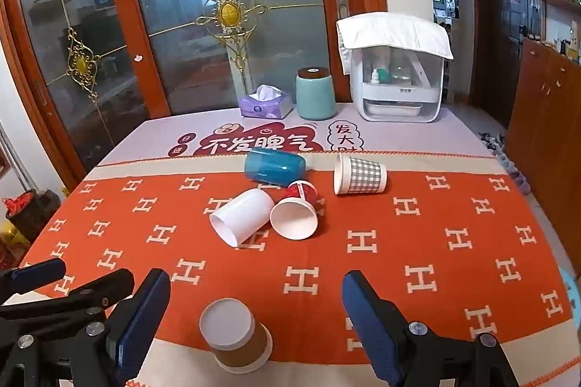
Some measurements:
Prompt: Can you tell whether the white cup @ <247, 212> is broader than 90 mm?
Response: No.

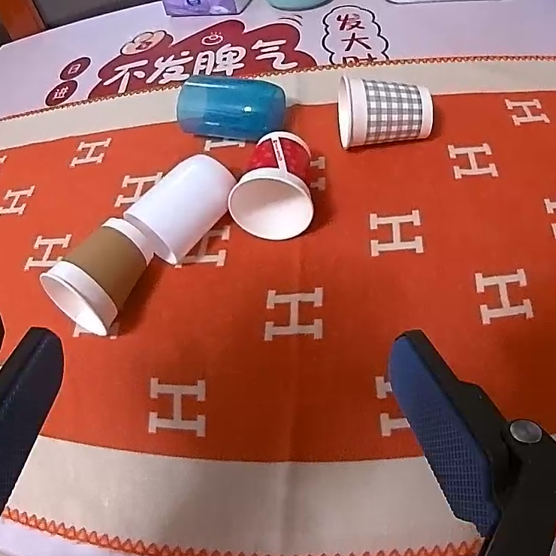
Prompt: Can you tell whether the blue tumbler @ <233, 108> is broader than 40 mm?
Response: Yes.

